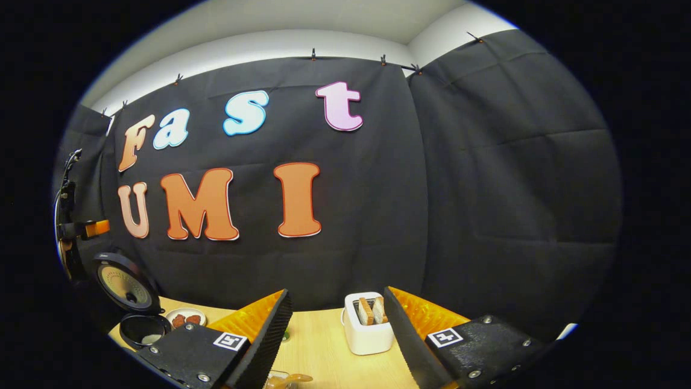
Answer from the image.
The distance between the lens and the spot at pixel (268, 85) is 65 cm.
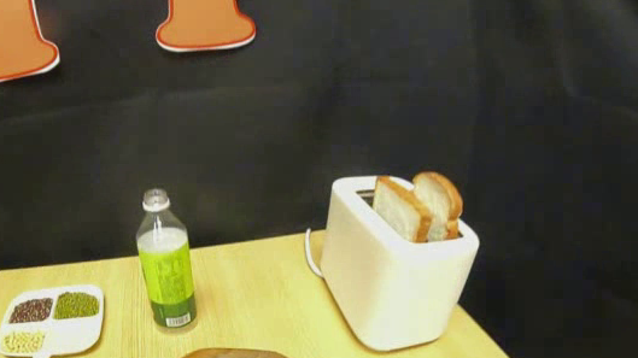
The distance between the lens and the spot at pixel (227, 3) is 55 cm.
